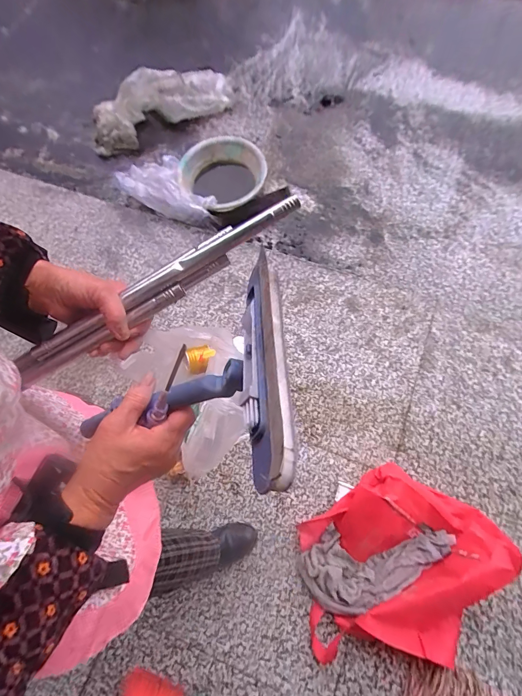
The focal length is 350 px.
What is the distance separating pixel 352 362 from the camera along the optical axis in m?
1.135

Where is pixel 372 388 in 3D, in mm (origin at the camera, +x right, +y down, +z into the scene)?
(350, 129, 1107)

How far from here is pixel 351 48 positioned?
1.481m

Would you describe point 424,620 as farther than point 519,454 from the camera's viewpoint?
No

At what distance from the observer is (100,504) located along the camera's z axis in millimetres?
324

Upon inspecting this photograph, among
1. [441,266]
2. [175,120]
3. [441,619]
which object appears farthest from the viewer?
[175,120]

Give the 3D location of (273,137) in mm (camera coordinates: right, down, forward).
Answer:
(51, -851, 1418)

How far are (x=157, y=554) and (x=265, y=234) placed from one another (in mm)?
1079

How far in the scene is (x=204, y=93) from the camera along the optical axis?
4.454 feet

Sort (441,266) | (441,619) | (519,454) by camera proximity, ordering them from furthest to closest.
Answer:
1. (441,266)
2. (519,454)
3. (441,619)

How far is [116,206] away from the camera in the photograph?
53.15 inches

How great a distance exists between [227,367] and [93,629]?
1.330 feet

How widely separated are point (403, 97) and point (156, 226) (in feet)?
3.958

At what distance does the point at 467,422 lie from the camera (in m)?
1.067

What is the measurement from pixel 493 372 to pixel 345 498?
24.84 inches

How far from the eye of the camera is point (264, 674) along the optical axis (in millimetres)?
906

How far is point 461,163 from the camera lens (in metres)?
1.477

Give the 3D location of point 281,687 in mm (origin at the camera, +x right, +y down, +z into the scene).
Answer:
(52, 867, 896)

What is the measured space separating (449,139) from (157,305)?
1622mm

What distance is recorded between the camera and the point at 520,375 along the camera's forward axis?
1.111 metres

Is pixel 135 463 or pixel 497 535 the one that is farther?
pixel 497 535

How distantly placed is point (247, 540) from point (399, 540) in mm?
411
